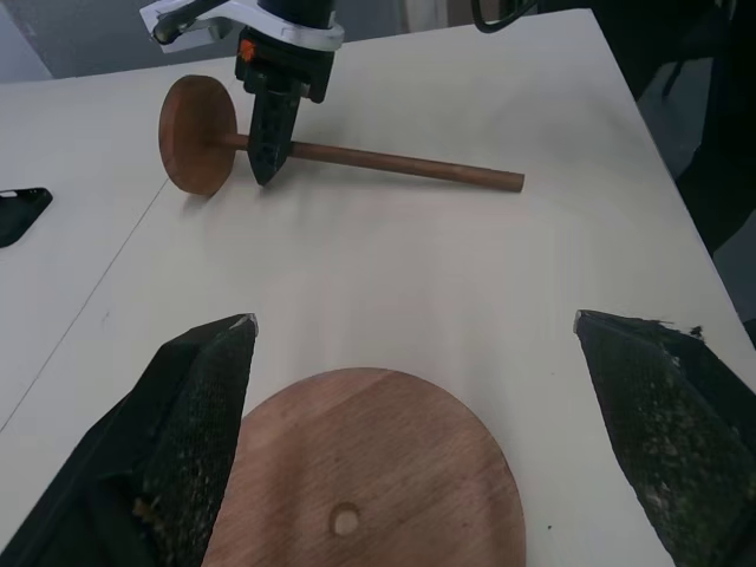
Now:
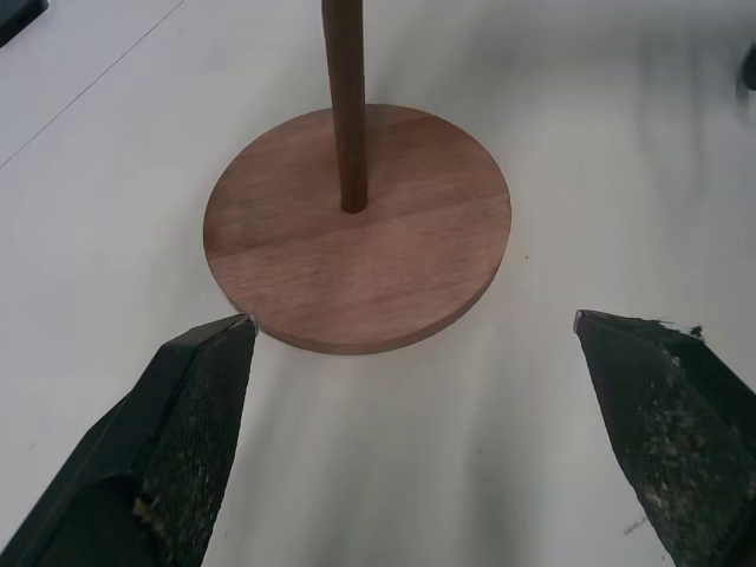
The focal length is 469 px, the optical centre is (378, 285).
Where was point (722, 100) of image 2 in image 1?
[662, 270]
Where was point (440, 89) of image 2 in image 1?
[391, 324]
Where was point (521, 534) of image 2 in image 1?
out of view
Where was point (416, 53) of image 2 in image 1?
[356, 286]
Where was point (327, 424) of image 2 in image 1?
out of view
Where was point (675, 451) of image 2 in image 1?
on the gripper
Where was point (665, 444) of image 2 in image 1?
on the gripper
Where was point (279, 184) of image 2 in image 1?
[254, 506]
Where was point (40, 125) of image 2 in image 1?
out of view
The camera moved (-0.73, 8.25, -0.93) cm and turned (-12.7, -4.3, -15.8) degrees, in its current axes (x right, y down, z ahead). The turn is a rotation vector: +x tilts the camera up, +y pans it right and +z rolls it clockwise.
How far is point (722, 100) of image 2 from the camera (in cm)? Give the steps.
Same point in image 1: (662, 270)
Lens distortion: small
With the camera's turn undone = (662, 270) rotated by (12.7, 4.3, 15.8) degrees = (724, 251)
Parallax in y = 251 - 100 = 151 px
Pixels from centre = 251 - 285 = -34 px
Depth = (focal length * move down - pixels from centre * move ahead) / parallax = (469 * 8.25 - (-34) * (-0.93)) / 151 = (3869.25 - 31.62) / 151 = 3837.63 / 151 = 25.4 cm
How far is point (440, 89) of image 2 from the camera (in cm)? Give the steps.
Same point in image 1: (391, 324)
Lens distortion: small
With the camera's turn undone = (391, 324) rotated by (12.7, 4.3, 15.8) degrees = (429, 228)
Parallax in y = 228 - 89 = 139 px
Pixels from centre = 228 - 285 = -57 px
Depth = (focal length * move down - pixels from centre * move ahead) / parallax = (469 * 8.25 - (-57) * (-0.93)) / 139 = (3869.25 - 53.01) / 139 = 3816.24 / 139 = 27.5 cm
